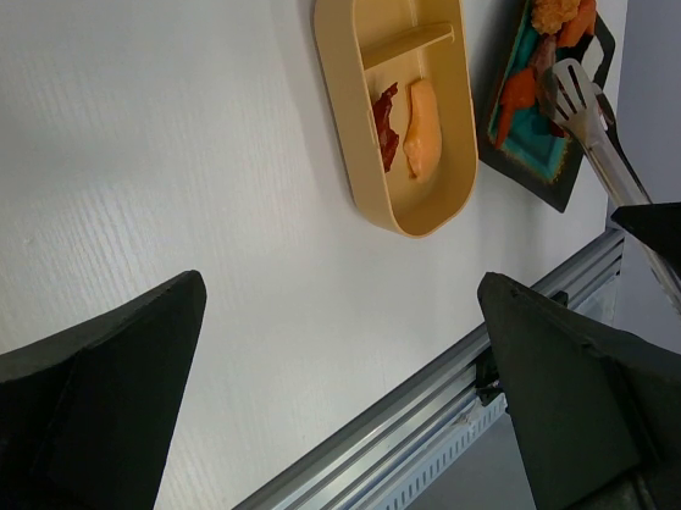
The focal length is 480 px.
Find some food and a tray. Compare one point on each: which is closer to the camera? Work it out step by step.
Food: pixel (424, 137), depth ≈ 36.8 cm
Tray: pixel (388, 15), depth ≈ 33.0 cm
Comparison: 33.0 < 36.8
Closer: tray
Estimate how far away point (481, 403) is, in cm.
54.6
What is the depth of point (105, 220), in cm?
24.0
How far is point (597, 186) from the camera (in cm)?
65.5
